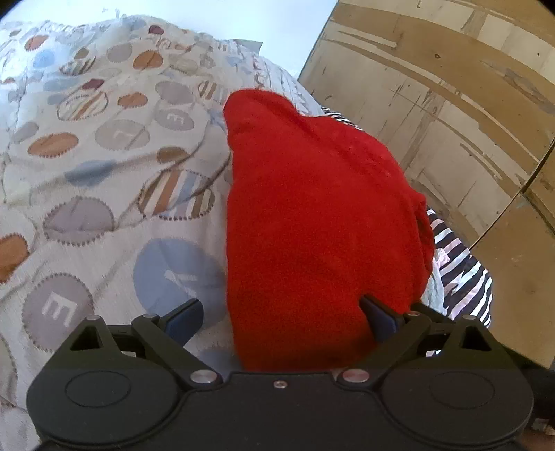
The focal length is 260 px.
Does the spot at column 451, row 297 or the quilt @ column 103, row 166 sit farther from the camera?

The spot at column 451, row 297

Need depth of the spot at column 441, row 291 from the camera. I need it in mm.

274 mm

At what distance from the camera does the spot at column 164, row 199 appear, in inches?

8.0 in

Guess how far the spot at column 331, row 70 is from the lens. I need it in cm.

109.2 cm

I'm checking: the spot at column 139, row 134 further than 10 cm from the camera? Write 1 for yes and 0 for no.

1

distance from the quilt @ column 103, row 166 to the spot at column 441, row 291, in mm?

395 mm

